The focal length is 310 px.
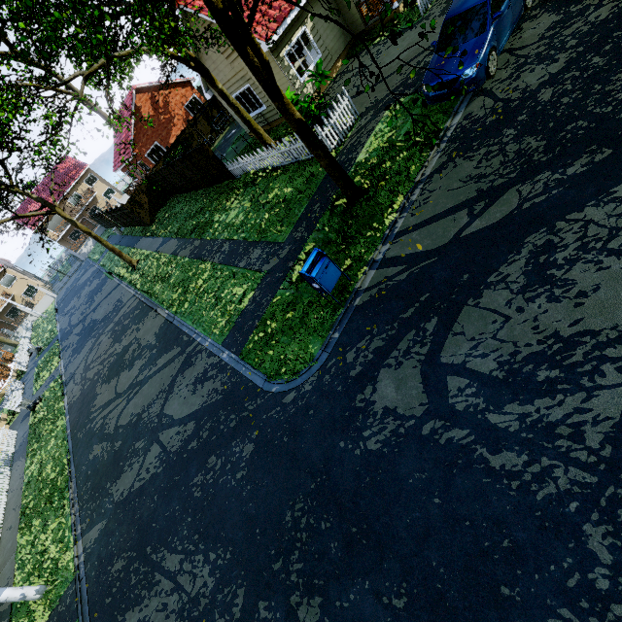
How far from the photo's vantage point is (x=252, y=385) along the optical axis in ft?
26.2

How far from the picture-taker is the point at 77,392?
16.5 meters

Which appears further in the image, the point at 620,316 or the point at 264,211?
the point at 264,211

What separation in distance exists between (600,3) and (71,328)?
1322 inches

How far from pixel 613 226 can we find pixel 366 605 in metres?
6.52

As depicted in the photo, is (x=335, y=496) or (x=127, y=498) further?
(x=127, y=498)

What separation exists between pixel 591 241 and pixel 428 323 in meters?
2.69

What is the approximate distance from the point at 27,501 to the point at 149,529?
951cm

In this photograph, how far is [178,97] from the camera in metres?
32.9

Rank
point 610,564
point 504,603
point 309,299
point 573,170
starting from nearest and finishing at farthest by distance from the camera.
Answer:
1. point 610,564
2. point 504,603
3. point 573,170
4. point 309,299

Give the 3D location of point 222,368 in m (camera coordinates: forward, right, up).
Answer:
(9.23, -2.64, -1.72)

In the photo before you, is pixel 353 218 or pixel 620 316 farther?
pixel 353 218

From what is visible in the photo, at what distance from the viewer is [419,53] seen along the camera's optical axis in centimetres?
1155

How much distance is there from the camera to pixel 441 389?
504cm

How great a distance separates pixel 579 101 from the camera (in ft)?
20.5

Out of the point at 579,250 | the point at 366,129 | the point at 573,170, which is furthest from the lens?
the point at 366,129

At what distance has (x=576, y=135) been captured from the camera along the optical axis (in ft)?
19.3

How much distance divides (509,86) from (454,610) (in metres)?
10.6

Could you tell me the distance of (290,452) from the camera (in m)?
6.23

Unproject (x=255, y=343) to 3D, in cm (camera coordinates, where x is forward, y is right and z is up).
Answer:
(878, -158, -92)

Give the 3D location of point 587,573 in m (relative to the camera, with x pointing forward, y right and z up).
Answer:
(3.21, 2.85, -2.71)

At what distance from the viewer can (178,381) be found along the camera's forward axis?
10.4m

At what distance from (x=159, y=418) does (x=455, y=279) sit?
9.49m
